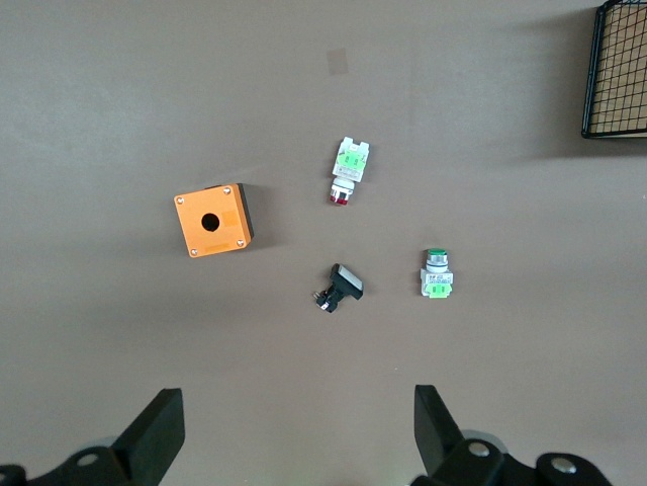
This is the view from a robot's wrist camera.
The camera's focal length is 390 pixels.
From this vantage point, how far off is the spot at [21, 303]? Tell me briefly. 0.550 metres or so.
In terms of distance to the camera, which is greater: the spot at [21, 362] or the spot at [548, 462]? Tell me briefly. Looks like the spot at [21, 362].
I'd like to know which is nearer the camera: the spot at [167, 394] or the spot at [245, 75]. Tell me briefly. Going with the spot at [167, 394].
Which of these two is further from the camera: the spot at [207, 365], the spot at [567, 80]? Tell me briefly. The spot at [207, 365].
